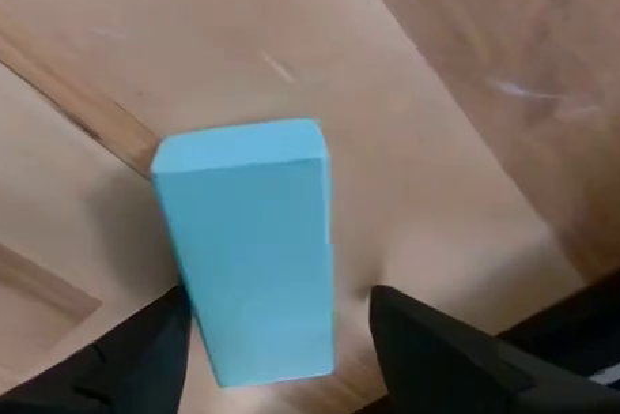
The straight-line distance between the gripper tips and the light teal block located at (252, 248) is 3 cm.
